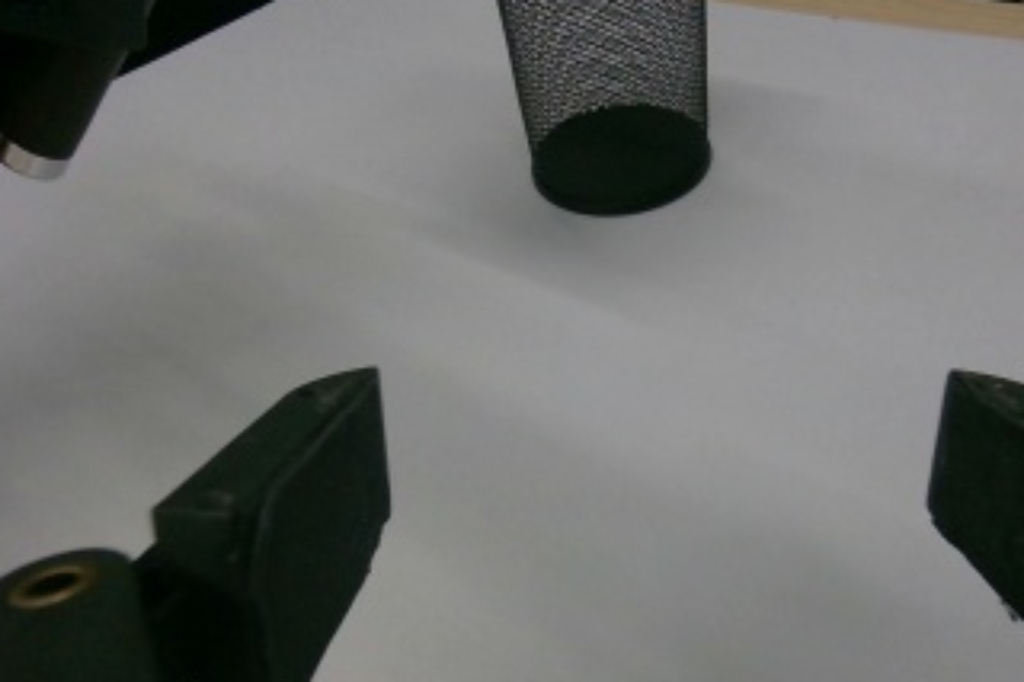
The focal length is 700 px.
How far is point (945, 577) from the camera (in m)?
0.179
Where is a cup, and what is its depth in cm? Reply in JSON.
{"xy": [616, 88], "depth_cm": 25.7}
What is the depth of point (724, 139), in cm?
32.6
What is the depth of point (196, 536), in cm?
6.1
